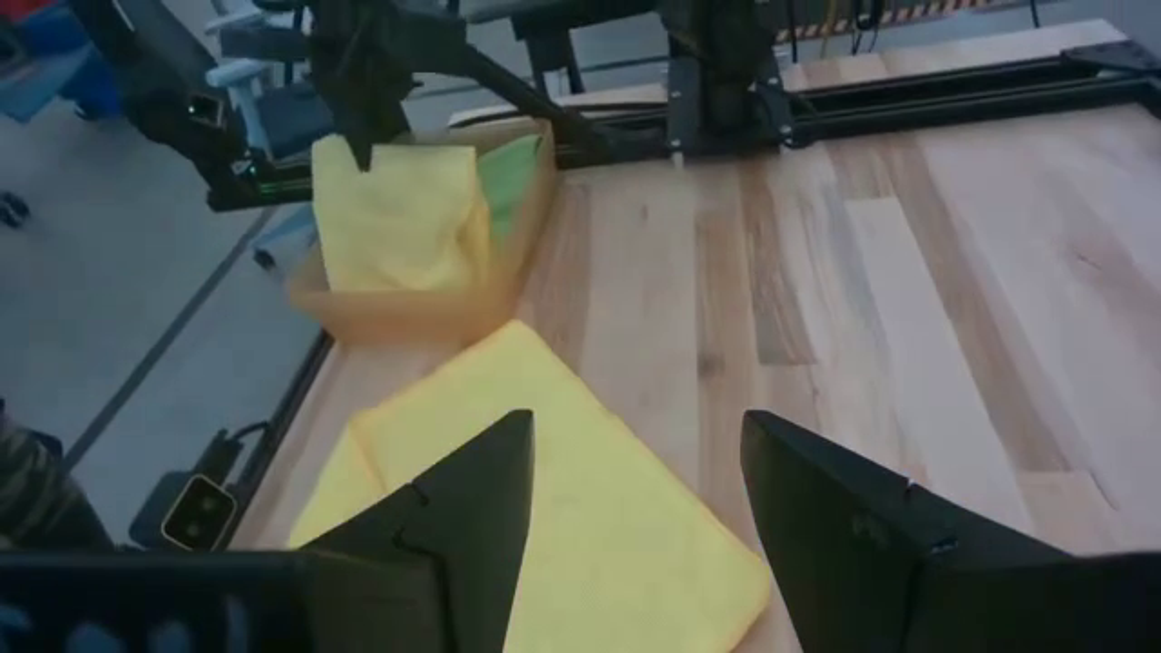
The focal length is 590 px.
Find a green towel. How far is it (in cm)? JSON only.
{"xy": [505, 165], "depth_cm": 57.3}
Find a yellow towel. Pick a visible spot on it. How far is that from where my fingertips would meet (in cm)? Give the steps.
Where the fingertips would meet: at (640, 431), depth ≈ 10.9 cm
Yellow towel: at (401, 214), depth ≈ 46.1 cm
Ahead = object depth - fingertip depth = 46.1 - 10.9 = 35.2 cm
Right of the fingertips ≈ -15.2 cm
Down from the fingertips ≈ -10.9 cm
Distance = √(ahead² + right² + down²) = √(35.2² + (-15.2)² + (-10.9)²) = 39.9 cm
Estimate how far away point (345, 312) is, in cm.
48.4
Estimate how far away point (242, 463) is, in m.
0.44
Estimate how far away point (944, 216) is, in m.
0.48
